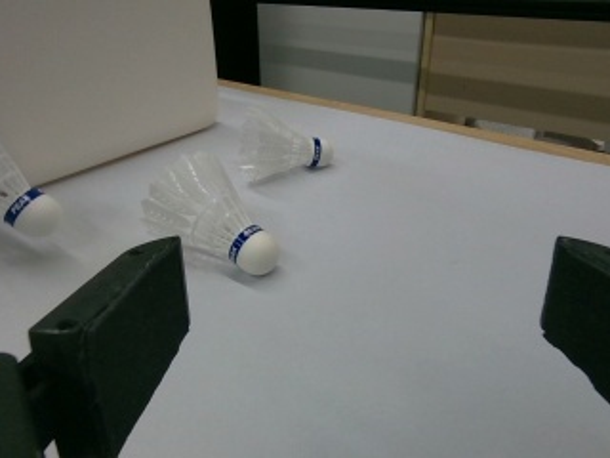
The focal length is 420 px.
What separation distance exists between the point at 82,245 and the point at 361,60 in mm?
1489

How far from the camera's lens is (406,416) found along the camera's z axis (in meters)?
0.165

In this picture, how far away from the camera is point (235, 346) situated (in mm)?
200

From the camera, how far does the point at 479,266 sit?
0.245 metres

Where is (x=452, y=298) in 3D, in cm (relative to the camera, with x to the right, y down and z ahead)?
(8.1, 3.8, 22.2)

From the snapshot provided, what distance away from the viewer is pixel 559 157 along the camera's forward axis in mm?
384

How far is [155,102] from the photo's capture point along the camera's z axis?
40.0 cm

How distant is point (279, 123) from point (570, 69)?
1.246 meters

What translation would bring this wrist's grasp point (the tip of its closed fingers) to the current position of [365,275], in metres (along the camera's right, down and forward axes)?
(0.021, 0.021, 0.130)

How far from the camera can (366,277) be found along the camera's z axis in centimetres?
24.1

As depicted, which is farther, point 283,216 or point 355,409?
point 283,216

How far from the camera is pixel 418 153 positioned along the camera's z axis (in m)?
0.398

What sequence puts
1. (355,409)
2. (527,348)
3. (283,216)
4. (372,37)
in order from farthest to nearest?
(372,37), (283,216), (527,348), (355,409)

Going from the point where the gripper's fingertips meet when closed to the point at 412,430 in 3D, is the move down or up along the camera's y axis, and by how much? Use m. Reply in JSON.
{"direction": "down", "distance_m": 0.072}

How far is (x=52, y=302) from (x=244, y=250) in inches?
4.24

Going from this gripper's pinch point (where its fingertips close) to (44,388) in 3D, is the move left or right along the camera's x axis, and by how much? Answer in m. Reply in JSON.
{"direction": "left", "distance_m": 0.053}

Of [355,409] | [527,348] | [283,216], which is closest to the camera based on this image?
[355,409]

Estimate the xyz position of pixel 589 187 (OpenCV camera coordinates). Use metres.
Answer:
(0.236, -0.034, 0.329)

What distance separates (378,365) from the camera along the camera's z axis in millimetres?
187

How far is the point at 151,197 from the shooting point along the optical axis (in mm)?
260

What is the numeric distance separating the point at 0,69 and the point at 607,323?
14.73 inches

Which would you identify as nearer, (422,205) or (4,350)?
(4,350)

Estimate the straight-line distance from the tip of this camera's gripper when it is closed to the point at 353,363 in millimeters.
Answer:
95

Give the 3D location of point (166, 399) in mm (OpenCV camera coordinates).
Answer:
(-58, 72, 177)

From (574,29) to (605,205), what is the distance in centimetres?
116.0

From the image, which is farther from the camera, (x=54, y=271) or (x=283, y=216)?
(x=283, y=216)

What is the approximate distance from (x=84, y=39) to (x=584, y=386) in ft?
1.305
